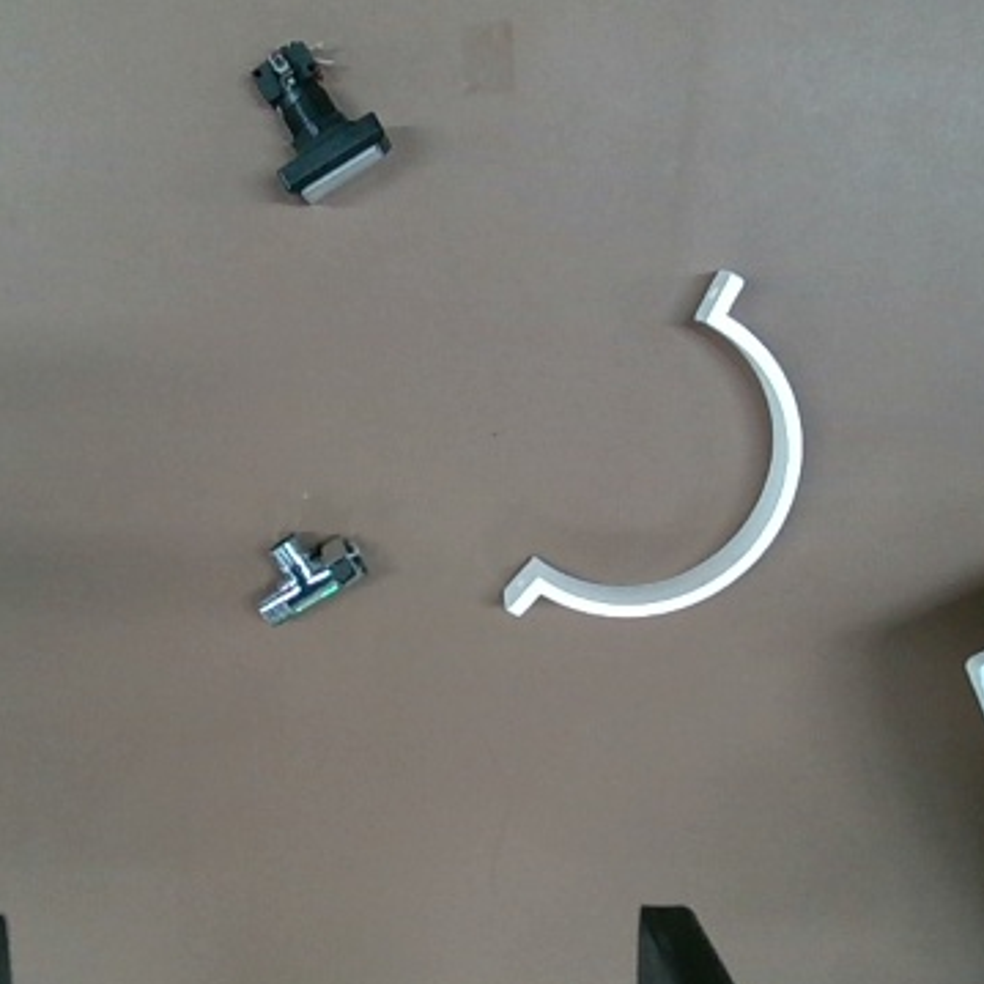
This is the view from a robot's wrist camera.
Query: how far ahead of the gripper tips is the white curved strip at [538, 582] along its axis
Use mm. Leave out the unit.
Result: 370
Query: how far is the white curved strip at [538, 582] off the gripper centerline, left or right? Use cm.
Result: right: 8.0
